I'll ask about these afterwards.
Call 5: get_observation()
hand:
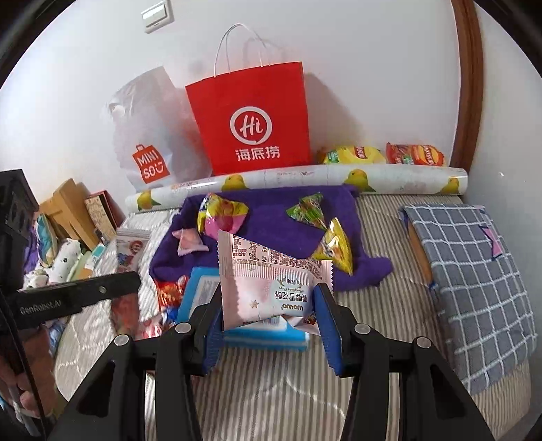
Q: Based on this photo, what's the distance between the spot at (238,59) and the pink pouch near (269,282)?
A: Approx. 513 mm
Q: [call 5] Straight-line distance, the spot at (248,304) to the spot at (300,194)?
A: Approx. 340 mm
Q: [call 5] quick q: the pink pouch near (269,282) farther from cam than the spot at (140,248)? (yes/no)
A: No
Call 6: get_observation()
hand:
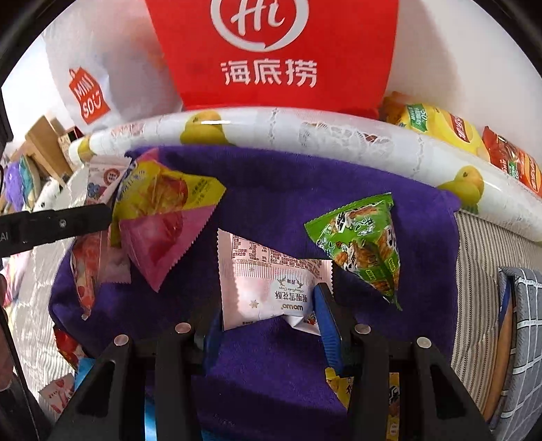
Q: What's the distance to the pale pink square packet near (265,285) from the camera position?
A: Approx. 103 mm
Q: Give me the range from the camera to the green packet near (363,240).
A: Approx. 103 mm
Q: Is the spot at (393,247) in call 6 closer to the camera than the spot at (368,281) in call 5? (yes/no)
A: Yes
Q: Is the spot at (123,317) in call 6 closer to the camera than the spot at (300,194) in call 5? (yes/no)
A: Yes
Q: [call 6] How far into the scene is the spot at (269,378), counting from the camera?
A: Approx. 114 mm
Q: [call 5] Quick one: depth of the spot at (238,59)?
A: Approx. 398 mm
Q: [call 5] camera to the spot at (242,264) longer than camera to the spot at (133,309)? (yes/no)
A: No
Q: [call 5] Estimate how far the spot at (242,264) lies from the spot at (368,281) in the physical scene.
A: Approx. 210 mm
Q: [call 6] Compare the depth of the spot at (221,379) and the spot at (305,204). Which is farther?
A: The spot at (305,204)
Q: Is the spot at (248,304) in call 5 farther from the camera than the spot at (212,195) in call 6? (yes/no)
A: No
